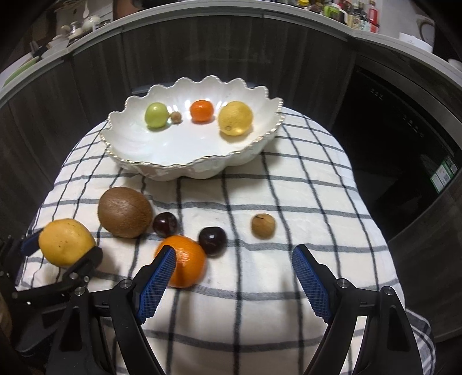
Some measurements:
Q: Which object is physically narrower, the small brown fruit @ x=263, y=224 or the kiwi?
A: The small brown fruit.
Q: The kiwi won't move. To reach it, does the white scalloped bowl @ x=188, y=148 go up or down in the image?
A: Down.
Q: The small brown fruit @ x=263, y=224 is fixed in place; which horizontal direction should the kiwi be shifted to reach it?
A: Right.
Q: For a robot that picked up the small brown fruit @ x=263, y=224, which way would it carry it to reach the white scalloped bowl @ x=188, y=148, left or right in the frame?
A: Left.
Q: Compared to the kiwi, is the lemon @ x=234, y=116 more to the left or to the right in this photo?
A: Right.
